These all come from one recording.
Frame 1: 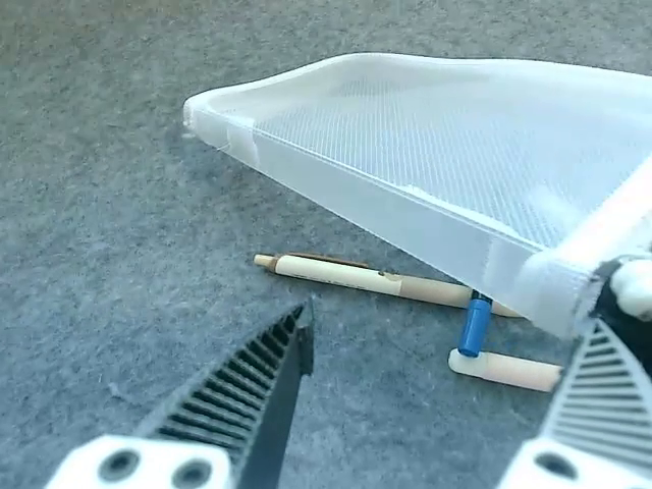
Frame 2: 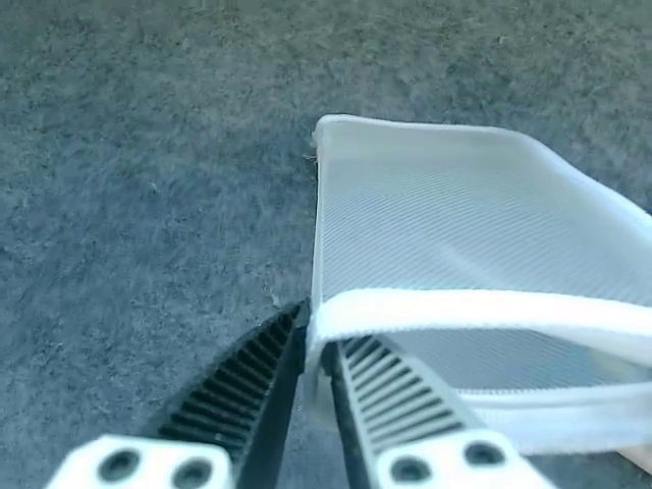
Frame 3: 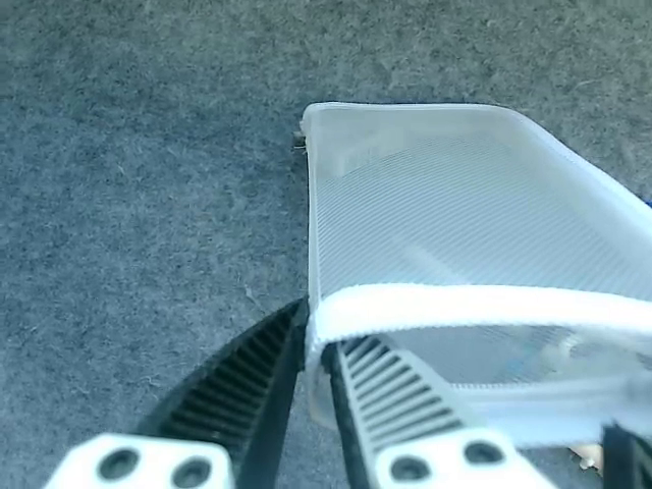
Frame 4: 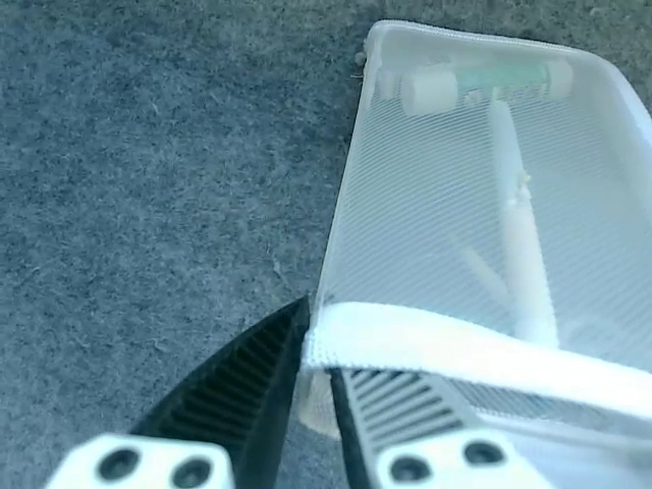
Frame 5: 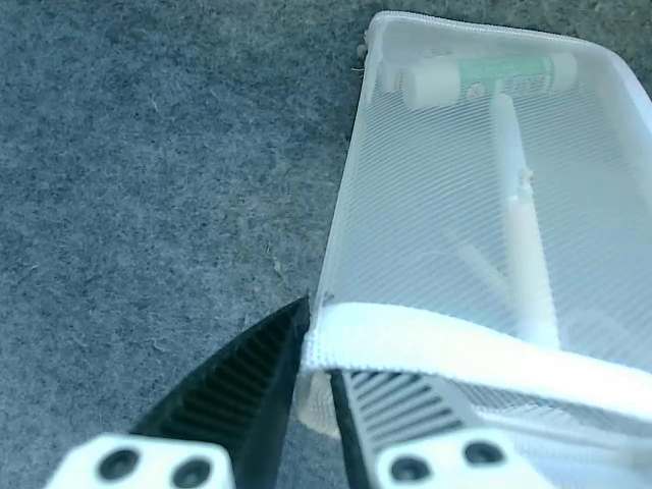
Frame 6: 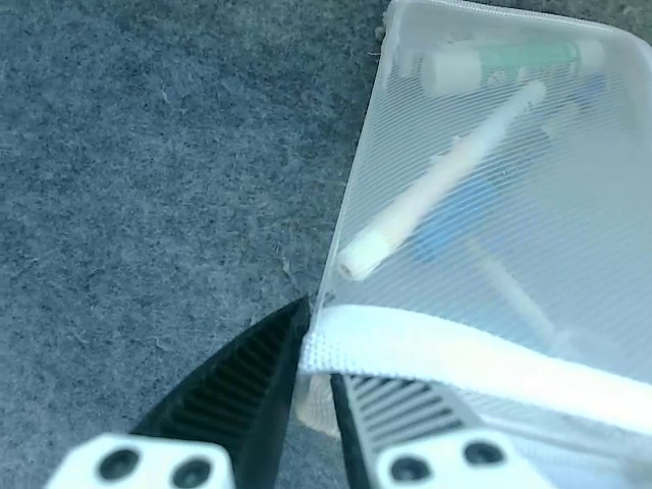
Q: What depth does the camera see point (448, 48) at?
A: Around 227 mm.
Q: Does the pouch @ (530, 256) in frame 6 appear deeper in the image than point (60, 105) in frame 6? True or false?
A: False.
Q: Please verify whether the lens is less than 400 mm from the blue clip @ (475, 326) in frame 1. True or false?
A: True.
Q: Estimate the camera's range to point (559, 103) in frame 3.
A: Around 289 mm.
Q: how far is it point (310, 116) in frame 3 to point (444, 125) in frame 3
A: Around 83 mm.
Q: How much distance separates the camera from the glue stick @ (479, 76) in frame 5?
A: Around 239 mm.
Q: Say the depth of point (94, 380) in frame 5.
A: Around 259 mm.
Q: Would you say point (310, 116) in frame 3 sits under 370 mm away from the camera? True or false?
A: True.
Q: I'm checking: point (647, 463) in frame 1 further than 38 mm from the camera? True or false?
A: True.
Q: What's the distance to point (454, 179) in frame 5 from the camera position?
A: Around 241 mm.
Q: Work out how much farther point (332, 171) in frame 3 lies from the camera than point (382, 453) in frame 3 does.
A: Around 189 mm.
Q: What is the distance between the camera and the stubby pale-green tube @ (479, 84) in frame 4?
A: Around 241 mm.
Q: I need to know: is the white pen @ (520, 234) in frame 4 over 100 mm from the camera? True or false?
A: True.
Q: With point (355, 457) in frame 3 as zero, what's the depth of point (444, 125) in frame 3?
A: Around 200 mm.
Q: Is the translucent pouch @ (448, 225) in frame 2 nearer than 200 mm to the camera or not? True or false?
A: False.
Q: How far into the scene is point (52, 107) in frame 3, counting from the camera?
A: Around 297 mm.
